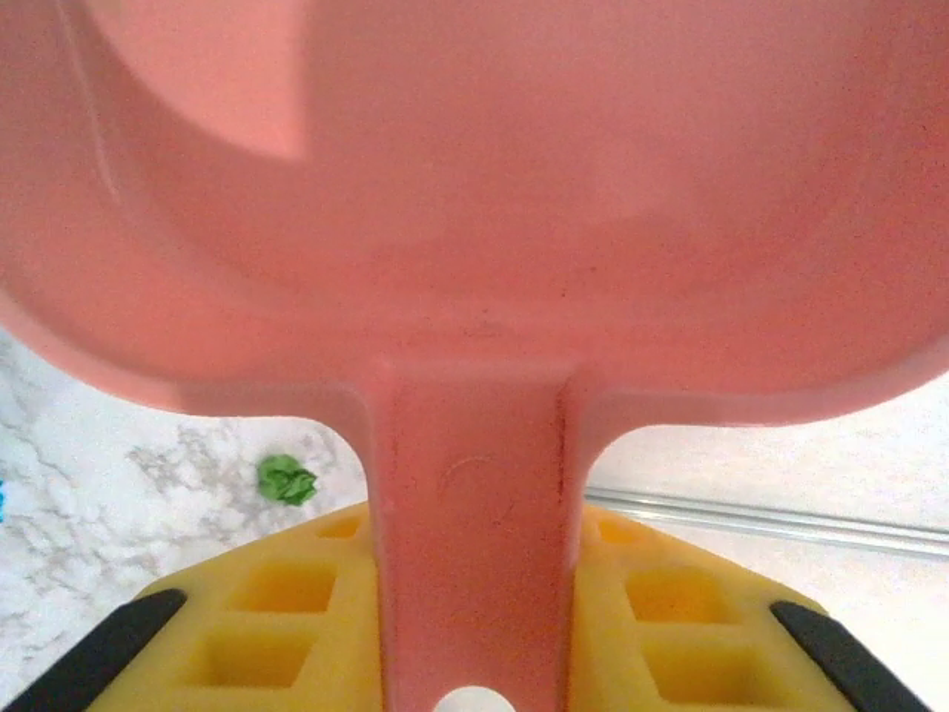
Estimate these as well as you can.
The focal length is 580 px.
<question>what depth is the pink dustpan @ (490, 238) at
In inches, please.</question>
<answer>3.8 in</answer>
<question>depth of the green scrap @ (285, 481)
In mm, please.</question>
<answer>649 mm</answer>
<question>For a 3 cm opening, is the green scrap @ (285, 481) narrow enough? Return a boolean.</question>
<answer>false</answer>
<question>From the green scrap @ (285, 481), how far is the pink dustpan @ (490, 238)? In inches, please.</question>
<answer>24.2 in</answer>
